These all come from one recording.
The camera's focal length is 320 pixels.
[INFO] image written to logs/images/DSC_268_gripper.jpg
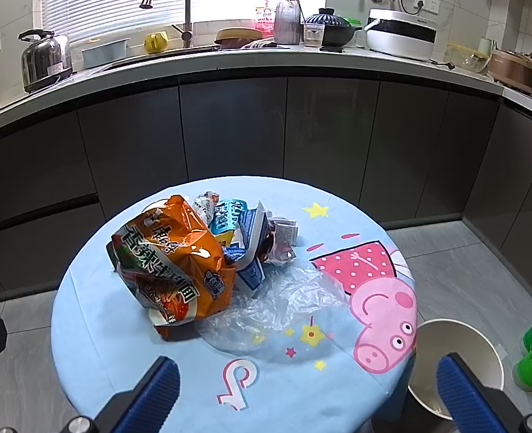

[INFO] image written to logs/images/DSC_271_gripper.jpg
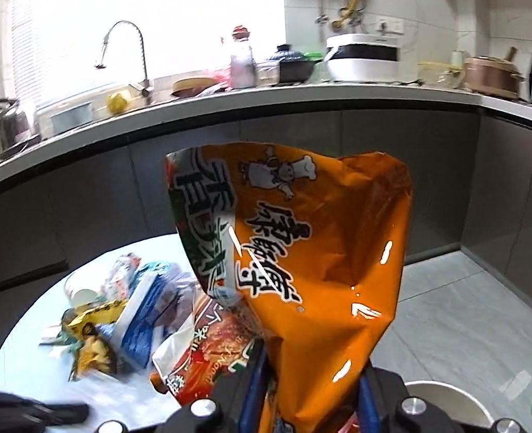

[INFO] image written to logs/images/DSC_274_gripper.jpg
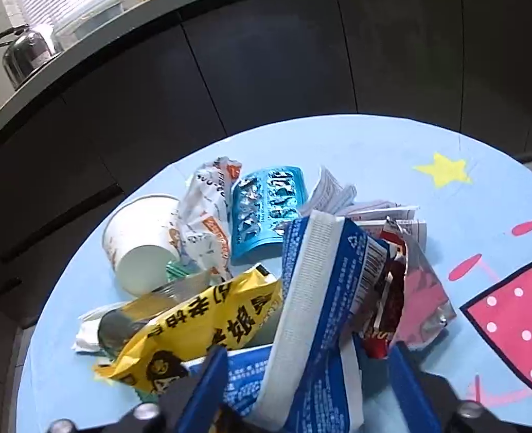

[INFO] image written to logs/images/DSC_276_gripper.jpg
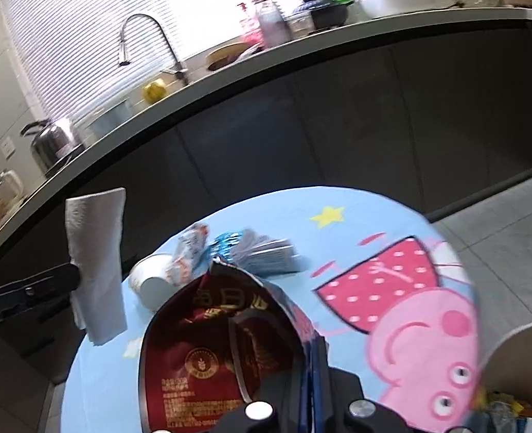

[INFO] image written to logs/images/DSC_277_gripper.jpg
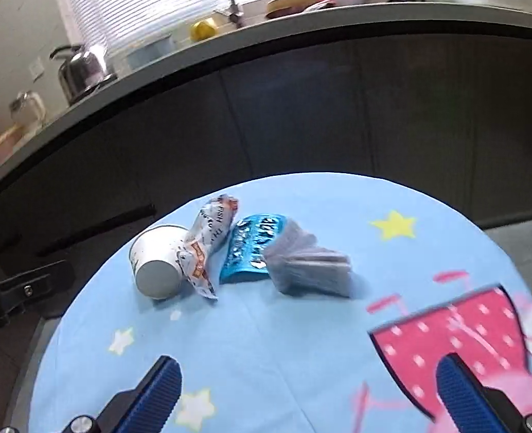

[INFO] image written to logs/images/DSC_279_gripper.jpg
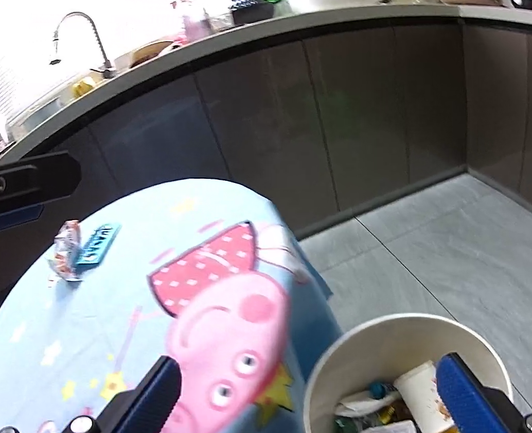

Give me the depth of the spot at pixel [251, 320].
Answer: Looks like 0.230 m.
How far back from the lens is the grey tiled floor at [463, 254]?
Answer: Somewhere near 0.906 m.
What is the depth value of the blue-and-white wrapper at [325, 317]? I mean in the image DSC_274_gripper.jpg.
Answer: I'd say 0.112 m.
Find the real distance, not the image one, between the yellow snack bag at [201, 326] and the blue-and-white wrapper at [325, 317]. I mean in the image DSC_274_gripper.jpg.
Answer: Approximately 0.066 m.
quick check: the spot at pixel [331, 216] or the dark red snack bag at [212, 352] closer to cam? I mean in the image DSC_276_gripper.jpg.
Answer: The dark red snack bag at [212, 352] is closest.
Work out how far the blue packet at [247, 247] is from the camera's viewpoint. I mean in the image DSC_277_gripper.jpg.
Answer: 0.345 m, roughly.
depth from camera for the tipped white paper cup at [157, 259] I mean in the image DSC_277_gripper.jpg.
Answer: Maybe 0.316 m.
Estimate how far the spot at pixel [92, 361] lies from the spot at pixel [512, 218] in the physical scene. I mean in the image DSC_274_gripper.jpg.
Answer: 0.359 m
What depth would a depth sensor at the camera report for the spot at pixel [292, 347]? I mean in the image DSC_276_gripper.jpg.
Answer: Somewhere near 0.105 m.
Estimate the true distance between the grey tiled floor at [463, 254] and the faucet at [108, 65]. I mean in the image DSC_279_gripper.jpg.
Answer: Just about 1.590 m.
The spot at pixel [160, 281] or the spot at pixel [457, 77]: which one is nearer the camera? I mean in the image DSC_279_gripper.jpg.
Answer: Looks like the spot at pixel [160, 281].
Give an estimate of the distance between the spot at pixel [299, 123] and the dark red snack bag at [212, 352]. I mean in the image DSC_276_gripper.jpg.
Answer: Roughly 0.863 m in a straight line.
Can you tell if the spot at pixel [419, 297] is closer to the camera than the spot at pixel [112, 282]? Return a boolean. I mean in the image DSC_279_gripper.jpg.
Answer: false
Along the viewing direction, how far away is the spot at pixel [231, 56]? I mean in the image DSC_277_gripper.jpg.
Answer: Around 0.715 m.
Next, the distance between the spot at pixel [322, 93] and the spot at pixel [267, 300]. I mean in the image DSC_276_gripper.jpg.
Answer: That's roughly 0.871 m.
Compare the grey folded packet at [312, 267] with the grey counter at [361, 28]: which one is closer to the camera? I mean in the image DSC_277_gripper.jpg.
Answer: The grey folded packet, by the look of it.
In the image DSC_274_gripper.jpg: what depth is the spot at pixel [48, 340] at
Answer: 0.256 m.
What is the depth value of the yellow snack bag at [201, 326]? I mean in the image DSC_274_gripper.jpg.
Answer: About 0.146 m.
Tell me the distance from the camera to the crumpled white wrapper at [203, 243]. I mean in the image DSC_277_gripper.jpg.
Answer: Approximately 0.332 m.
